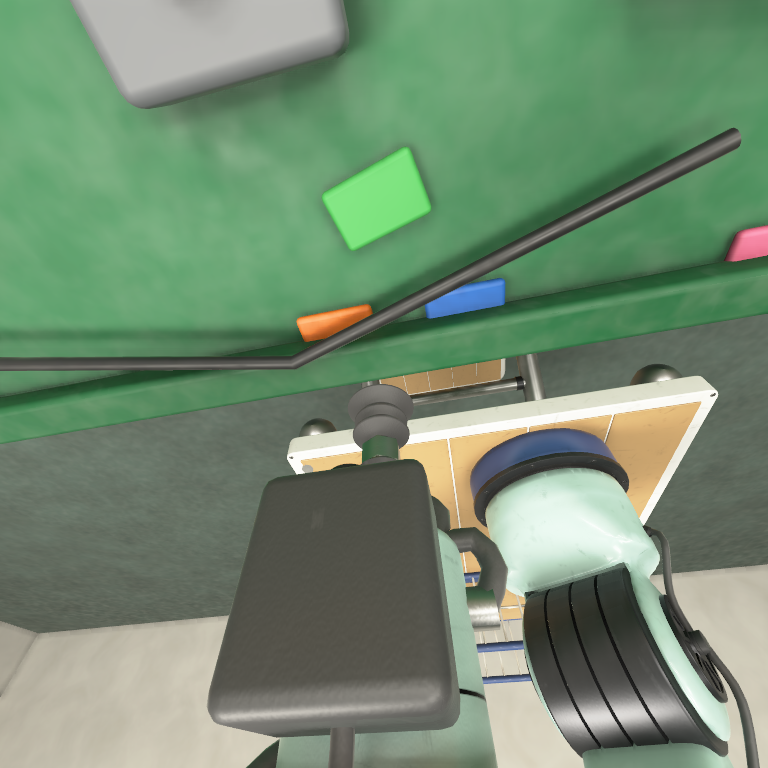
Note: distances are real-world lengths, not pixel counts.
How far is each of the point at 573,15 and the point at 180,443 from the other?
2114 mm

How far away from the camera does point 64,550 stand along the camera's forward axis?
2.674 meters

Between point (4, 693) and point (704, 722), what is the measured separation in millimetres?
6038

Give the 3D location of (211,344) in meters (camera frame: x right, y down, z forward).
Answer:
(-0.214, -0.049, 0.443)

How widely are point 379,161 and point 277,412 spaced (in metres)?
1.564

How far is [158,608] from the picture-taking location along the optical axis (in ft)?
11.638

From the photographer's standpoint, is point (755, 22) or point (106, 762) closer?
point (755, 22)

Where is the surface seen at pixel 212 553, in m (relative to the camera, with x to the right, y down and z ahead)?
(-1.329, 1.314, 2.759)

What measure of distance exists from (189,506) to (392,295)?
8.038ft

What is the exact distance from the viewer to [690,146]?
0.314 meters

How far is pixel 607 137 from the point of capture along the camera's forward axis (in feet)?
1.013

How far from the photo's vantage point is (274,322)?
1.390 ft

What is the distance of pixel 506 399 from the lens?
5.643ft

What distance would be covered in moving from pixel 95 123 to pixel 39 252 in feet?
0.509

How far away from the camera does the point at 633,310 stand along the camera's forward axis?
377 mm

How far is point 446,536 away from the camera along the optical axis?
8.5cm

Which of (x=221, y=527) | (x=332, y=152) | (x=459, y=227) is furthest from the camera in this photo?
(x=221, y=527)

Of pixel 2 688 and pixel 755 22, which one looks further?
pixel 2 688

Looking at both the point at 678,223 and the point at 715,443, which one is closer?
the point at 678,223

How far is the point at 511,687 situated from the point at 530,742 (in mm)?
319

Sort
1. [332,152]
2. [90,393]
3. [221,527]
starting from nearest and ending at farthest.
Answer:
[332,152]
[90,393]
[221,527]

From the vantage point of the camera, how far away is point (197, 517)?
239.5 cm

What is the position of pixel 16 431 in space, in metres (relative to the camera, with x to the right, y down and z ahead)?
(-0.497, 0.064, 0.481)
